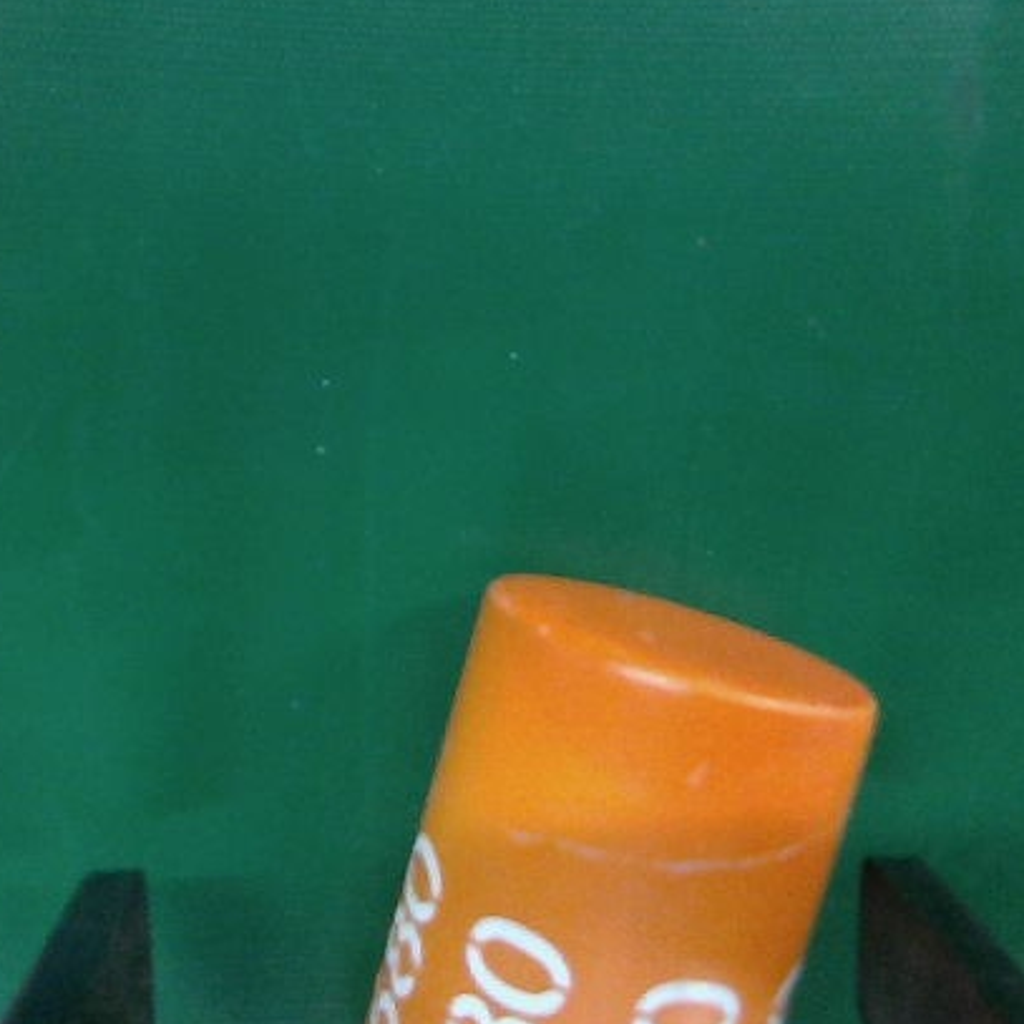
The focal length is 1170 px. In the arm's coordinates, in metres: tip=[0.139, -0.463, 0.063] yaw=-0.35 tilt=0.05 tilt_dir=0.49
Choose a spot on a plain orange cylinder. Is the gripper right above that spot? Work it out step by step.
Plain orange cylinder: at (652, 761)
Going straight down, the gripper lands at: (496, 891)
Error right in the picture ≈ 0.012 m
Error up in the picture ≈ 0.031 m
Picture right, in the arm's axes = (cos(yaw), sin(yaw)) = (cos(-0.35), sin(-0.35)) = (0.939, -0.343)
Picture up, in the arm's axes = (-sin(yaw), cos(yaw)) = (0.343, 0.939)
Move = error right · picture right + error up · picture up = 0.012 · (0.939, -0.343) + 0.031 · (0.343, 0.939) = (0.022, 0.025) m
Target = tip + move = (0.139, -0.463) + (0.022, 0.025) = (0.161, -0.438) m
Length of the move = √(0.022² + 0.025²) = 0.033 m
Lined up (within 0.02 m)? 0.033 ≥ 0.02, so no
